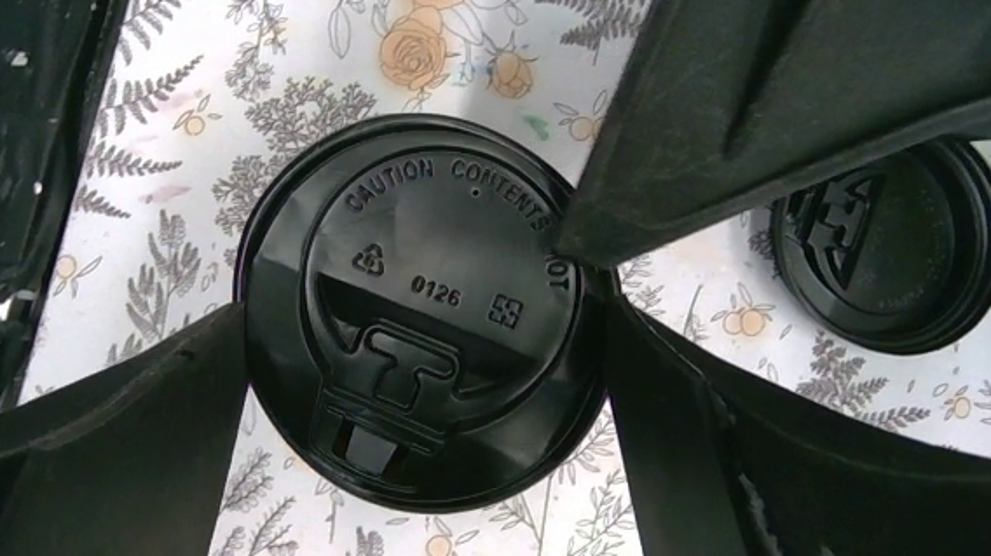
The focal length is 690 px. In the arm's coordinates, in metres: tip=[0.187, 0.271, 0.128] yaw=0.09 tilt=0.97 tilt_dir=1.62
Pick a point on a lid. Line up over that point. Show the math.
Lid: pixel (423, 337)
Where the gripper would land: (427, 320)
Error right in the image ≈ -0.001 m
Error up in the image ≈ -0.003 m
Image right, in the arm's axes = (cos(yaw), sin(yaw)) = (cos(0.09), sin(0.09)) = (0.996, 0.090)
Image up, in the arm's axes = (-sin(yaw), cos(yaw)) = (-0.090, 0.996)
Move = error right × image right + error up × image up = -0.001 × (0.996, 0.090) + (-0.003) × (-0.090, 0.996) = (-0.001, -0.003) m
Goal = tip + move = (0.187, 0.271) + (-0.001, -0.003) = (0.186, 0.268) m
Distance to move = √((-0.001)² + (-0.003)²) = 0.003 m
Already lined up (within 0.02 m)? 0.003 < 0.02, so yes
